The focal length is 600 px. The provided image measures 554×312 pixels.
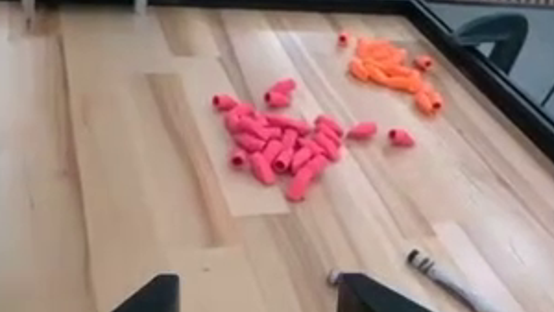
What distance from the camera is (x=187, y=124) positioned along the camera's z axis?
456 mm

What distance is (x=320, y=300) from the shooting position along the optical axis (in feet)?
1.133

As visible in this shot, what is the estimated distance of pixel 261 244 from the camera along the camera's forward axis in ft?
1.214

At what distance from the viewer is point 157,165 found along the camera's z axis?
410mm

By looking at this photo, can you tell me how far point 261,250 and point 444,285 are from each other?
115mm

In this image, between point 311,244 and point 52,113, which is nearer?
point 311,244

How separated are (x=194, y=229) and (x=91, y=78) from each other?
0.187 m

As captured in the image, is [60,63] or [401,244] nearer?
[401,244]

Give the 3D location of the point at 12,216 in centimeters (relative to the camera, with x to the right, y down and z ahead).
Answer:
(-15.9, 3.6, 34.0)

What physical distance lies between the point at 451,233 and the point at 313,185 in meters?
0.100

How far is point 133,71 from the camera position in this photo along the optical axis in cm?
50.1

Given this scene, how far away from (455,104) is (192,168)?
278 millimetres

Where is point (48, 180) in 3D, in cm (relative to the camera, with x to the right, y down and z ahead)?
(-14.8, 1.5, 37.3)

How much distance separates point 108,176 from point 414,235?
21.0 centimetres

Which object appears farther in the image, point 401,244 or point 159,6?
point 159,6

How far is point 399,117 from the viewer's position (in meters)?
0.531

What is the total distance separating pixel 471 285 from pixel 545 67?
2725 millimetres

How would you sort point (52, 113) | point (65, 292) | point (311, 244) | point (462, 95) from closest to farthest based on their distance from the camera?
point (65, 292) < point (311, 244) < point (52, 113) < point (462, 95)

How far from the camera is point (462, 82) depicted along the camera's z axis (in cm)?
61.2

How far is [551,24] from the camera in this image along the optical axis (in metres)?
3.323

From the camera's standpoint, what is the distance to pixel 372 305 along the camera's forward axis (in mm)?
91

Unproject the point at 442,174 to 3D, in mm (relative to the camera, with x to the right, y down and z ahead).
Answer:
(125, 15, 476)

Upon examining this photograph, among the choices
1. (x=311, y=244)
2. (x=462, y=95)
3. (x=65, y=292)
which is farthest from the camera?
(x=462, y=95)
